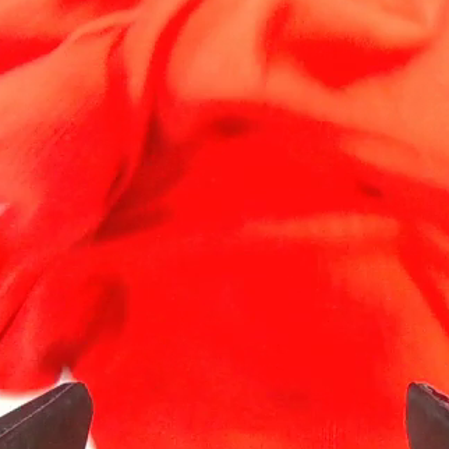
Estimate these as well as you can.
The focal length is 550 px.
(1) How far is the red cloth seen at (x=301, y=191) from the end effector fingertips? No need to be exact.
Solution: ~7 centimetres
